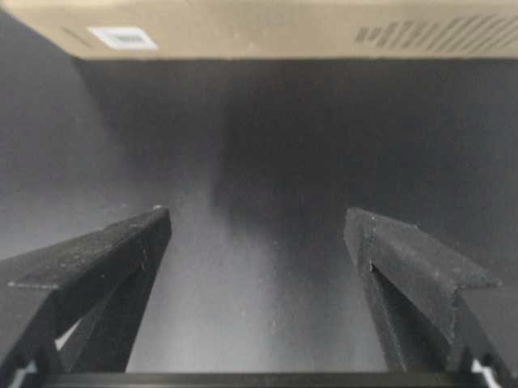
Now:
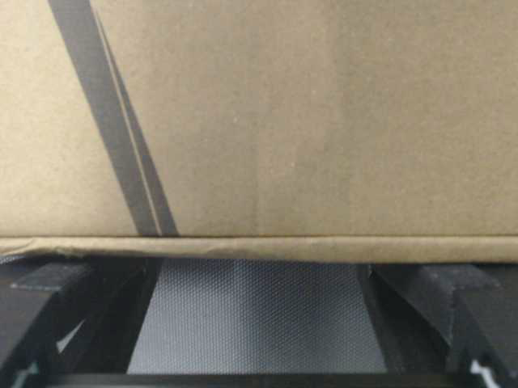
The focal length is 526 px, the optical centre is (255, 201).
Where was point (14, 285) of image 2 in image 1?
on the gripper
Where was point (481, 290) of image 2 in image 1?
on the gripper
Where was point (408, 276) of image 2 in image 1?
on the gripper
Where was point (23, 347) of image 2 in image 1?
on the gripper
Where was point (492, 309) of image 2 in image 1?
on the gripper
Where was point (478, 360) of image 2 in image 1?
on the gripper
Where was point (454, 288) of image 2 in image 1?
on the gripper
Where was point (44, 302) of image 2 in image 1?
on the gripper
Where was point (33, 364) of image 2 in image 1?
on the gripper
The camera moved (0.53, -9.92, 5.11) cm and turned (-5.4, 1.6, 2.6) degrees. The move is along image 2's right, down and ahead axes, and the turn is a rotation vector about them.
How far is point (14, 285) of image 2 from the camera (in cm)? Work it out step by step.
Same point in image 1: it moves with the camera, so can't triangulate
Depth by eye: about 8.9 cm
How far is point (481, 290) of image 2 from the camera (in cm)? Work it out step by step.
Same point in image 1: it moves with the camera, so can't triangulate
Depth by eye: about 8.7 cm
